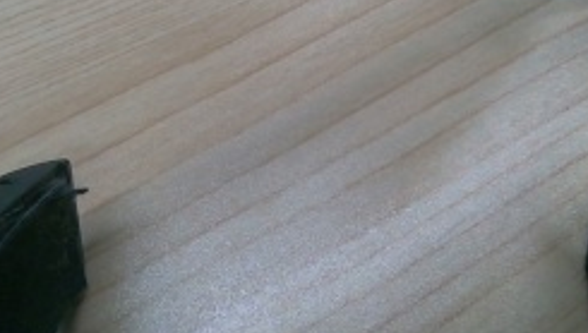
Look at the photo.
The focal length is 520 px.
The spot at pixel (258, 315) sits 9.2 centimetres from the camera.
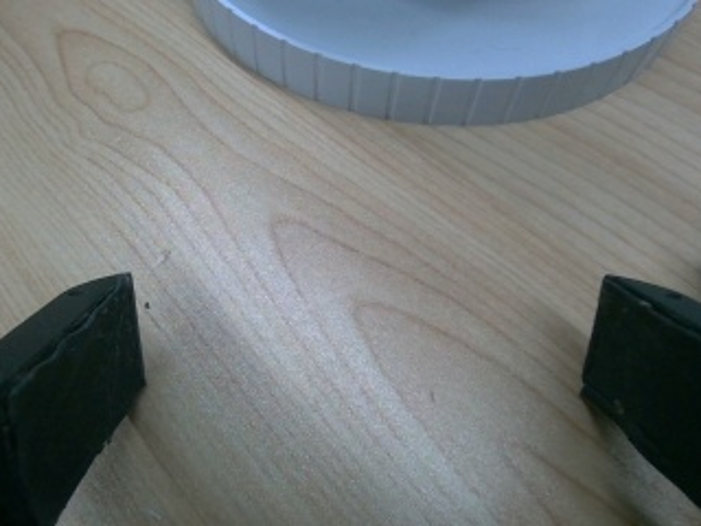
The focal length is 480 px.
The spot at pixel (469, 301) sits 10.6 centimetres from the camera.
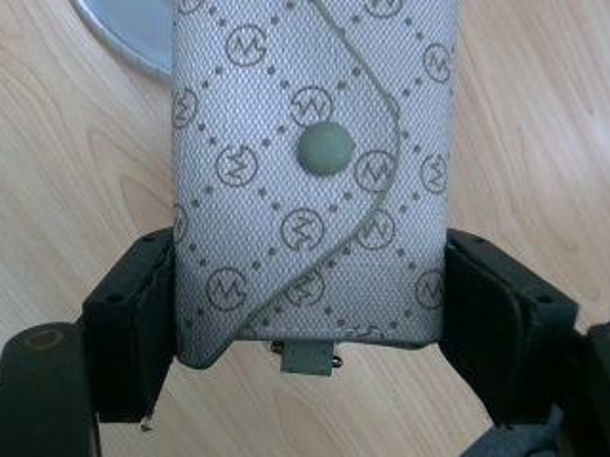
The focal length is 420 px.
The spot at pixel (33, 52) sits 18.9 centimetres from the camera.
